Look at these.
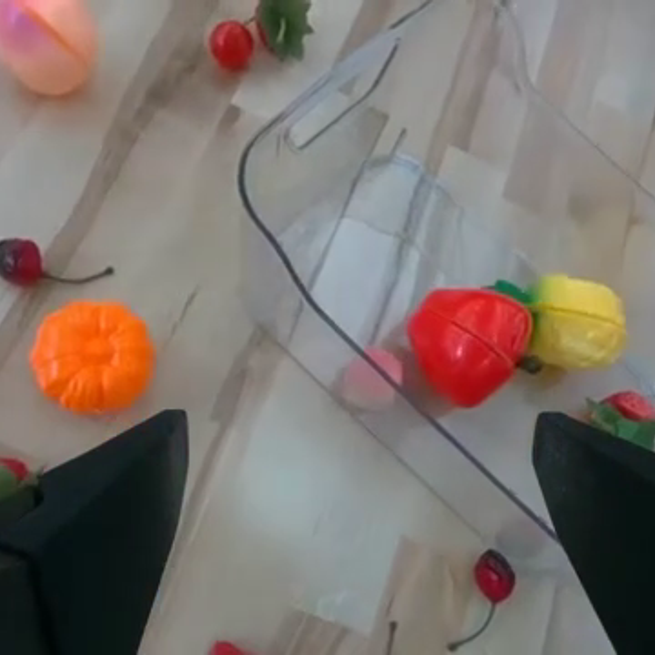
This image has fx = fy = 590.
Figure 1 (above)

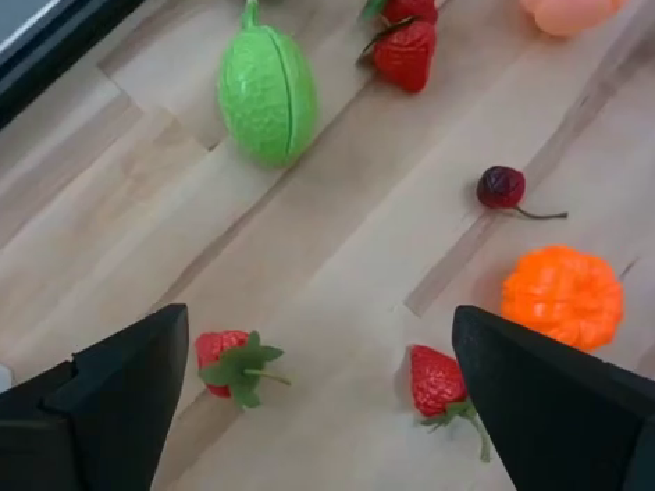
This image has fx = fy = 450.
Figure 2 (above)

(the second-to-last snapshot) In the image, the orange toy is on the left.
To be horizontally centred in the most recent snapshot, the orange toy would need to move left.
